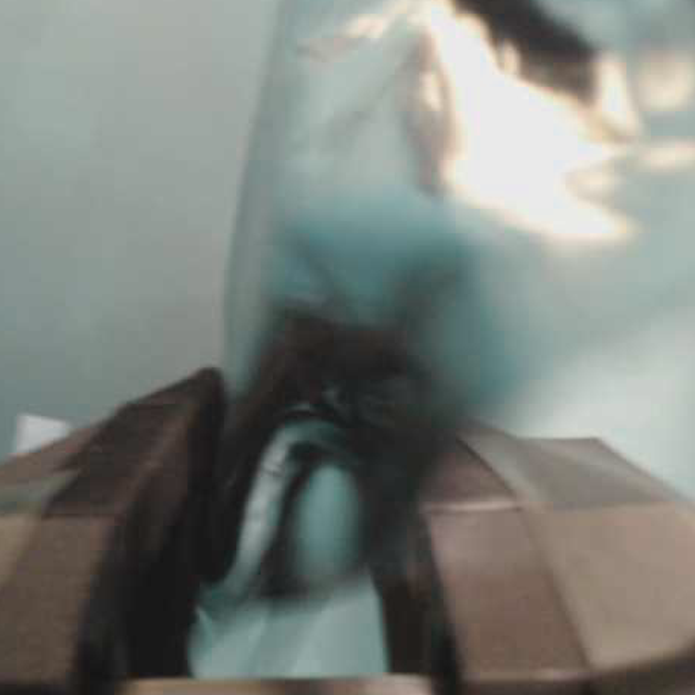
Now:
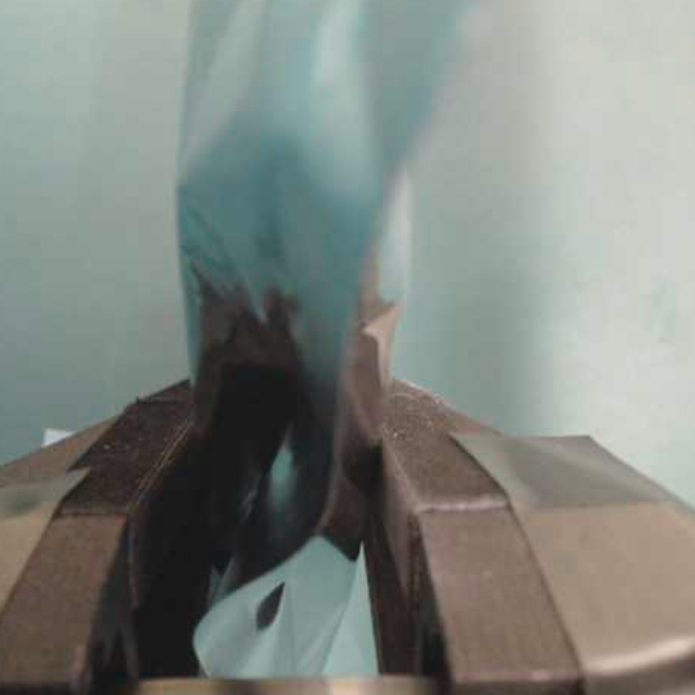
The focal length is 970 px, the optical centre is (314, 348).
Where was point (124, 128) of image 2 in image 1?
[141, 155]
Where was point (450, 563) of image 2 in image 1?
moved
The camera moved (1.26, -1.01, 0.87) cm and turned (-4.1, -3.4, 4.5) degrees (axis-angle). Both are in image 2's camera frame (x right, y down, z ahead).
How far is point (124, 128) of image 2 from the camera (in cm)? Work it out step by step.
In image 1: (141, 155)
Lens distortion: small
With the camera's turn undone = (141, 155) rotated by (4.1, 3.4, -4.5) degrees = (180, 96)
Parallax in x = 180 − 124 = 56 px
Pixels from centre = 180 − 314 = -134 px
Depth = (focal length × move right − pixels from centre × move ahead) / parallax = (970 × 1.26 − (-134) × 0.87) / 56 = (1222.2 − (-116.58)) / 56 = 1338.78 / 56 = 23.9 cm
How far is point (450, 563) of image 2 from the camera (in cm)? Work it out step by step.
In image 1: it moved, so can't triangulate
Depth by eye ≈ 7.7 cm
